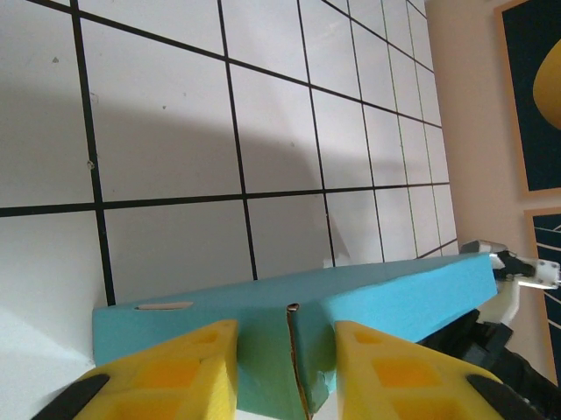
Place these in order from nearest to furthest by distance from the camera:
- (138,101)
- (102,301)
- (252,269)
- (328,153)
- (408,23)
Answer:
1. (102,301)
2. (138,101)
3. (252,269)
4. (328,153)
5. (408,23)

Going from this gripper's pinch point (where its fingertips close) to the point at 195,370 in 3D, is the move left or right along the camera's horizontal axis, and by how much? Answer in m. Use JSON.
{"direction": "left", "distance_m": 0.018}

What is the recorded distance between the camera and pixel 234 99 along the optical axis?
0.25 metres

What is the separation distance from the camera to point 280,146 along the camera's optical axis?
0.28 meters

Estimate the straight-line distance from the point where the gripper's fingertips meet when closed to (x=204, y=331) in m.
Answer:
0.02

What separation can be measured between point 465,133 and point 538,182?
0.14 meters

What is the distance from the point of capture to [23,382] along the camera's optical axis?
145mm

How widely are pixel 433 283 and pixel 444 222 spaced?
47.3 centimetres

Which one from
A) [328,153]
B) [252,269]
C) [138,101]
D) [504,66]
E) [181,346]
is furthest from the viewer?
[504,66]

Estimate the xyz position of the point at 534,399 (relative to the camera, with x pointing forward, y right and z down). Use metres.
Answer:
(0.249, 0.185, 0.136)

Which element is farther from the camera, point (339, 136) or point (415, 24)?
point (415, 24)

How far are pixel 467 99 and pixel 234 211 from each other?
56.8 centimetres

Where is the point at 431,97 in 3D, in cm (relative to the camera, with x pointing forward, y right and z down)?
(59.2, 26.3, -19.7)

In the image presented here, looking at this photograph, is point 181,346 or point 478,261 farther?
point 478,261

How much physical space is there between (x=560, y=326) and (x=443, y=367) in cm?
66.9

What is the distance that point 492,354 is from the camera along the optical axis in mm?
234

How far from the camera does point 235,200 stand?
242 mm

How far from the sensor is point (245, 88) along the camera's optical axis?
0.26 meters

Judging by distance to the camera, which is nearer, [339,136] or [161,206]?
[161,206]

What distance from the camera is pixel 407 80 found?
51.1cm

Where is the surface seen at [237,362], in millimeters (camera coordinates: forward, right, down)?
(91, -11, 40)

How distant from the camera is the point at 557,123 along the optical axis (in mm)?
547

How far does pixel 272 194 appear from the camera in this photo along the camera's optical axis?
0.27 metres

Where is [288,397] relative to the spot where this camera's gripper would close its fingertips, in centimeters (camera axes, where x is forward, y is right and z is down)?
(-1.2, 0.1, 1.0)

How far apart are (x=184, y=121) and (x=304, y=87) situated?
0.14 metres

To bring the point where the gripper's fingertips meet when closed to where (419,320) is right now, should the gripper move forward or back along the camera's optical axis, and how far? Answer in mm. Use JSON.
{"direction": "forward", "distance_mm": 38}

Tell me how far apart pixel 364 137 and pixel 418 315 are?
0.29m
